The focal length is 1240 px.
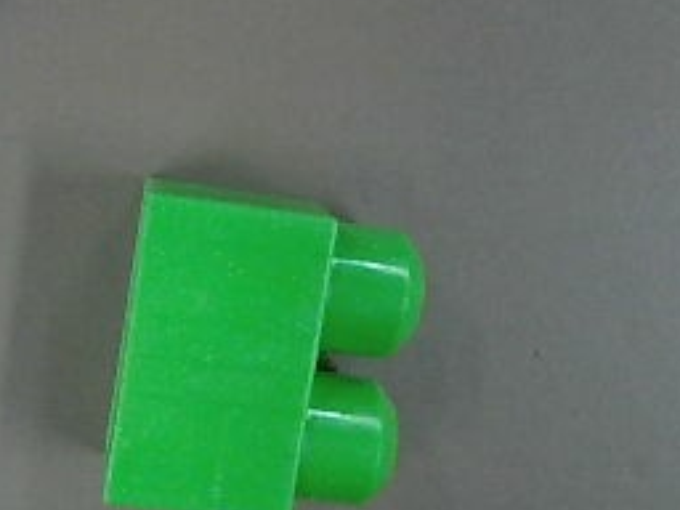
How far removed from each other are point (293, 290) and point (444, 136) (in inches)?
2.20

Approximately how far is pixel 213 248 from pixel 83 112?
4.8 cm

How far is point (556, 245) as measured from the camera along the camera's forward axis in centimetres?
28.0

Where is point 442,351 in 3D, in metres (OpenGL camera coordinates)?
(0.022, -0.021, -0.280)

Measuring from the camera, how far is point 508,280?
0.919 ft

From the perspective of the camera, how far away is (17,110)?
0.26m

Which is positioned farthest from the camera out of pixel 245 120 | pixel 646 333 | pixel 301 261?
pixel 646 333

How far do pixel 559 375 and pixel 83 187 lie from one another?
4.46 inches

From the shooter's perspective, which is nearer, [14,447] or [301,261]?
[301,261]

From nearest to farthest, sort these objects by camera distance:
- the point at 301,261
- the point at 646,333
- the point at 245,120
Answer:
the point at 301,261 < the point at 245,120 < the point at 646,333

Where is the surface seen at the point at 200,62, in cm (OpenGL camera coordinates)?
(-3.0, 4.1, -26.2)

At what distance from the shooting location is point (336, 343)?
250 millimetres

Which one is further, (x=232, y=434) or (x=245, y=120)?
(x=245, y=120)

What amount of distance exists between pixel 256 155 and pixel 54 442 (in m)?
0.08

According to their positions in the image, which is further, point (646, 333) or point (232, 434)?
point (646, 333)

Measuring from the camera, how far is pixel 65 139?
26.0 cm

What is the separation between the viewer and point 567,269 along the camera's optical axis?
0.924ft

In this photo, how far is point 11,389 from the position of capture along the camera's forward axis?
0.27 m

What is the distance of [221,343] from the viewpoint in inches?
9.39

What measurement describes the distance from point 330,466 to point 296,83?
8.1cm

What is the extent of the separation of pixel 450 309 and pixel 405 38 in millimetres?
60

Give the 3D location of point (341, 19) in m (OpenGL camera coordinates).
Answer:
(0.000, 0.050, -0.265)

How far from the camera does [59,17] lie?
255mm
